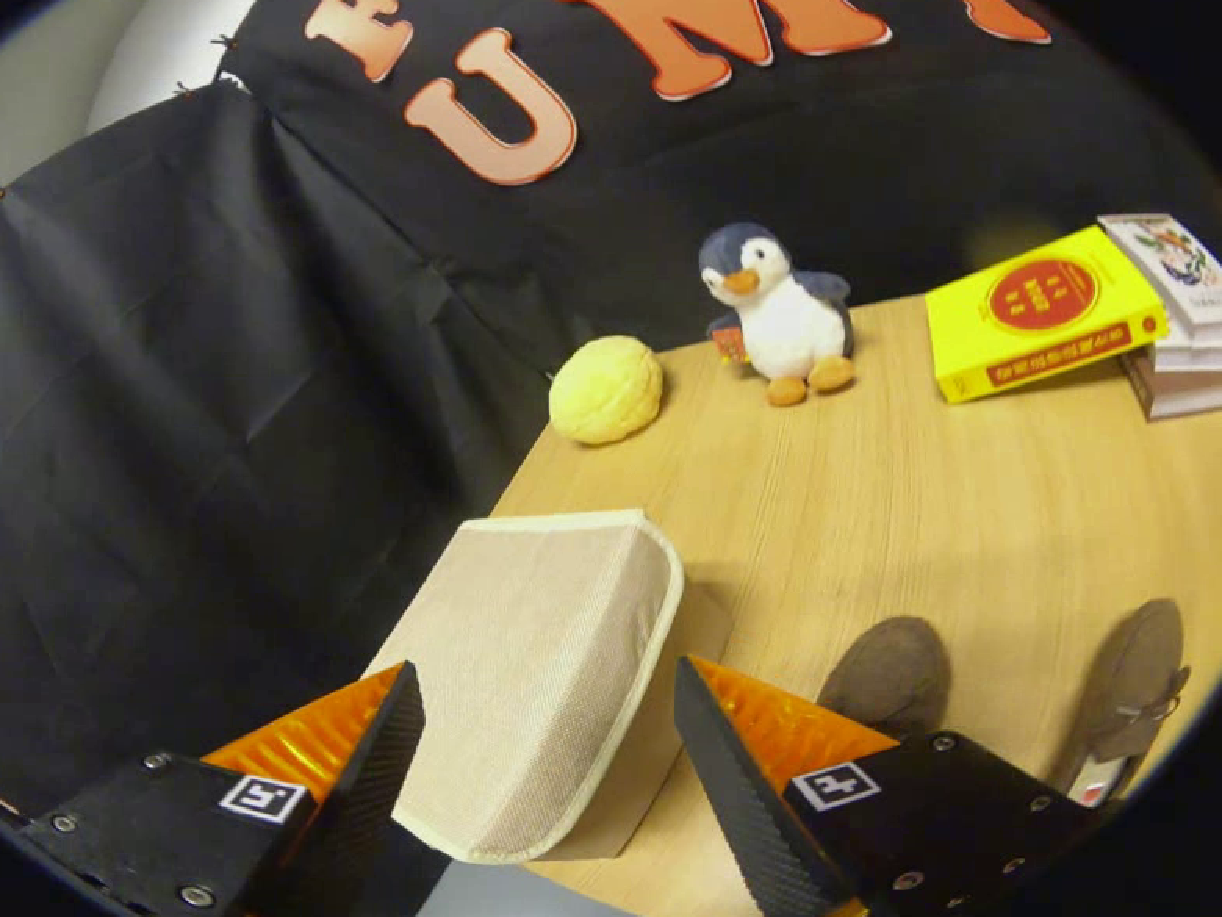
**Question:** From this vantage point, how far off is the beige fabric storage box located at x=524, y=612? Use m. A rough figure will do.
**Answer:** about 0.31 meters

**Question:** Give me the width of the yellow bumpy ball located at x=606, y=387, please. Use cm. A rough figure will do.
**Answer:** about 16 centimeters

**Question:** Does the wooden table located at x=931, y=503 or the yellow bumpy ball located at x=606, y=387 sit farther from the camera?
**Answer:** the yellow bumpy ball

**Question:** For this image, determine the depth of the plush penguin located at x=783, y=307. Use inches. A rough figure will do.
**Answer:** about 20 inches

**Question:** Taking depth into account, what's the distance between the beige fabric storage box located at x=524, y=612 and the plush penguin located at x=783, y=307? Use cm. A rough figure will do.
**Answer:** about 47 centimeters

